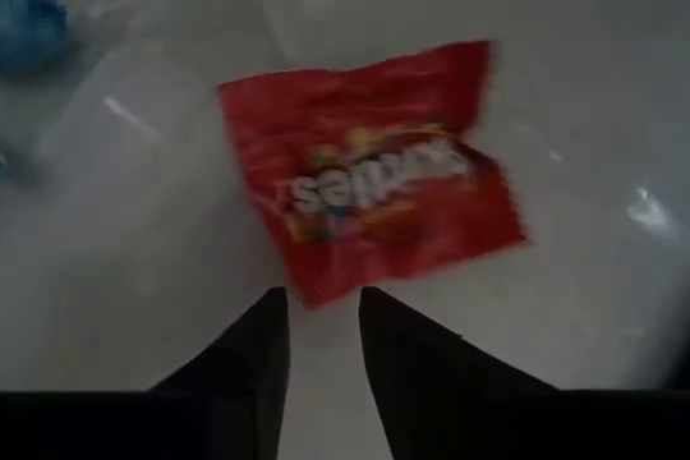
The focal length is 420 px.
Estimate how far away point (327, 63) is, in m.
0.13
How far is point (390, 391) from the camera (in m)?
0.08
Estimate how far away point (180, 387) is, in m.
0.06
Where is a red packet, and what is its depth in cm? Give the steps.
Location: (383, 203)
Endpoints: (252, 198), (484, 155)
Size in pixels = sqrt((484 - 252)**2 + (198 - 155)**2) = 236 px
Actual size ~ 7.0 cm
Depth = focal length * actual size / size in pixels = 420 * 7.0 / 236 = 12.5 cm
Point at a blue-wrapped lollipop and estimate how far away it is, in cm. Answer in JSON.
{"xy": [7, 33], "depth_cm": 9.8}
